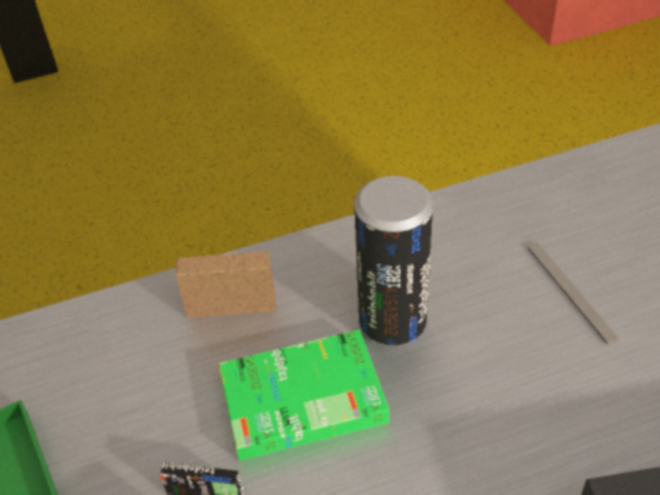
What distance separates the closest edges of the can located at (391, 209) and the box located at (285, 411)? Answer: about 6 mm
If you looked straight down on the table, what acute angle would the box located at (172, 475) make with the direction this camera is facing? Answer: about 78°
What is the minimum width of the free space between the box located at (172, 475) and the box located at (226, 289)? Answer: about 143 mm
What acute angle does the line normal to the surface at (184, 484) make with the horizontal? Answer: about 1°
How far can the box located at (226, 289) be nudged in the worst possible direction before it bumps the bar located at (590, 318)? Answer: about 215 mm
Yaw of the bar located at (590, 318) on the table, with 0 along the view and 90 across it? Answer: about 20°
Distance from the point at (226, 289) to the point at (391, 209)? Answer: about 164 mm
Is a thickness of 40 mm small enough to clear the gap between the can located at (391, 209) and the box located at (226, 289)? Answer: yes
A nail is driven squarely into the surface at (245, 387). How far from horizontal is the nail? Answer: about 90°
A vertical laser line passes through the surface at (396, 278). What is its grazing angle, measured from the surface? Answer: about 0°
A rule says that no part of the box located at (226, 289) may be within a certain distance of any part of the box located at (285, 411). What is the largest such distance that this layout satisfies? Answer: about 49 mm
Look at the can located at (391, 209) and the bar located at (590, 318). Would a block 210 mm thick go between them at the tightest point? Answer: no
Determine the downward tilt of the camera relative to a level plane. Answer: about 47°
